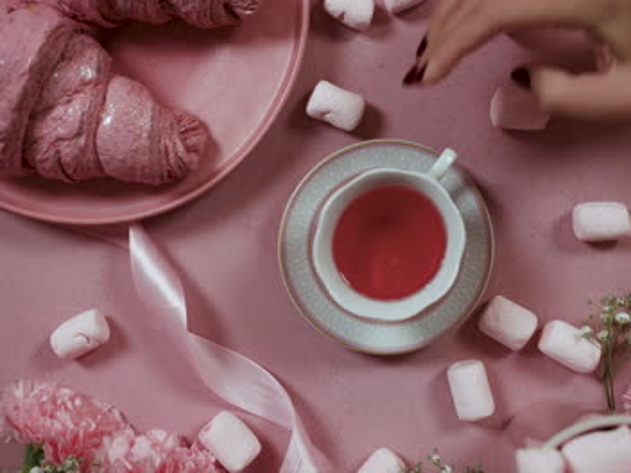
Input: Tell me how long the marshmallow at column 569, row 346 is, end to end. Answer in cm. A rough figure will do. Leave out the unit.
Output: 4
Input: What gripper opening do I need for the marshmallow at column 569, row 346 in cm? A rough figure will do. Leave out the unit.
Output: 2
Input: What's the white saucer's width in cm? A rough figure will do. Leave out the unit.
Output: 13
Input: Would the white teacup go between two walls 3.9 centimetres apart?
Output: no
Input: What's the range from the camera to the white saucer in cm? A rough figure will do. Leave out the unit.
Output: 70
